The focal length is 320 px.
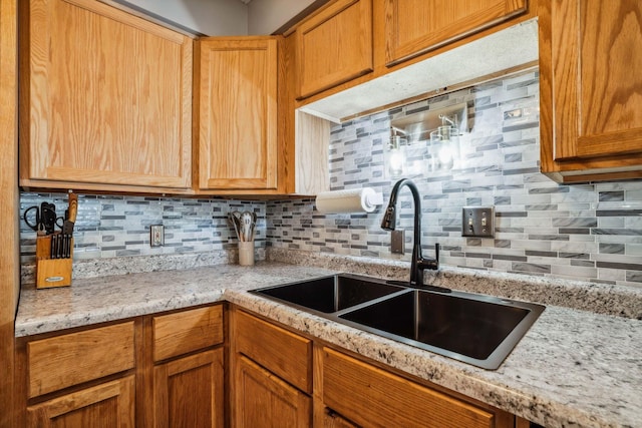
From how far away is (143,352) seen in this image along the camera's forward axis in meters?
1.10

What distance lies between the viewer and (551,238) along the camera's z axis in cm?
104

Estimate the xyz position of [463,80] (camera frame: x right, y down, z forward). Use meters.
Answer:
(0.54, -0.50, 1.21)

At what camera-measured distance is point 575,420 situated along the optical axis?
469mm

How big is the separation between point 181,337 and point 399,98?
1.30 metres

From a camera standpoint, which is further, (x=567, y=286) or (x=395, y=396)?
(x=567, y=286)

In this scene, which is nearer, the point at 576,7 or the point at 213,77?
the point at 576,7

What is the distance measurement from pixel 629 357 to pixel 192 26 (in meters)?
2.08

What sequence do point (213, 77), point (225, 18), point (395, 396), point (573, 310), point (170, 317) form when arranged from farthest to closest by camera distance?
1. point (225, 18)
2. point (213, 77)
3. point (170, 317)
4. point (573, 310)
5. point (395, 396)

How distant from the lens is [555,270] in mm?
1029

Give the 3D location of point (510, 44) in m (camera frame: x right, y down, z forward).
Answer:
(0.57, -0.51, 0.97)

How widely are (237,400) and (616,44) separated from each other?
1.51 metres

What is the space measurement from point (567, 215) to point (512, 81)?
1.60 feet

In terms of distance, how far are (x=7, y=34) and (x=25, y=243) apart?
2.67 feet

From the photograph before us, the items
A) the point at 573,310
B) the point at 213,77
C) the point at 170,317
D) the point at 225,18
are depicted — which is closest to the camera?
the point at 573,310

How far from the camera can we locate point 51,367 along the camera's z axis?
94 centimetres

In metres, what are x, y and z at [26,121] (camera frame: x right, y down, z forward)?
(-1.06, -0.33, 1.16)

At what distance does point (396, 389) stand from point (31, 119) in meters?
1.48

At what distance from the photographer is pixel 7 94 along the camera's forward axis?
3.24 ft

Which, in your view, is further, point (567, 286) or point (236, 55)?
point (236, 55)

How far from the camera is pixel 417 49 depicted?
1056 mm

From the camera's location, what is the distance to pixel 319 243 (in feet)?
5.89

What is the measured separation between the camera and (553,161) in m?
0.77
